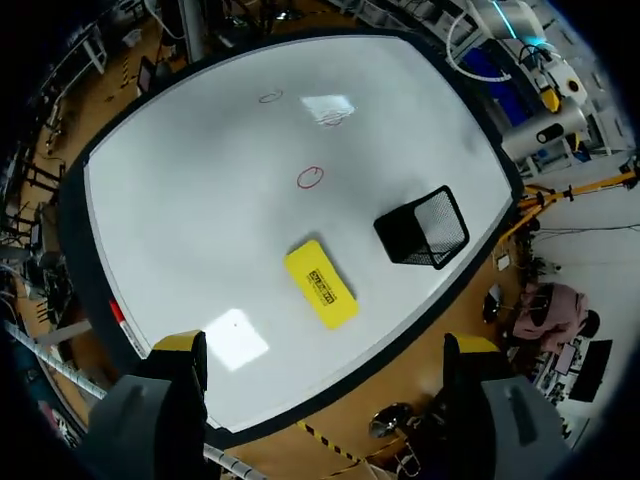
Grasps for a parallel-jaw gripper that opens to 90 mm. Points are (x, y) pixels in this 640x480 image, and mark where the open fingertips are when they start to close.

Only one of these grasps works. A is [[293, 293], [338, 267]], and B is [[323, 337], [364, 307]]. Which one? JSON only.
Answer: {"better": "A", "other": "slips"}

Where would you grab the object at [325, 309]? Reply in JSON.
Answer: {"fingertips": [[297, 300], [341, 270]]}

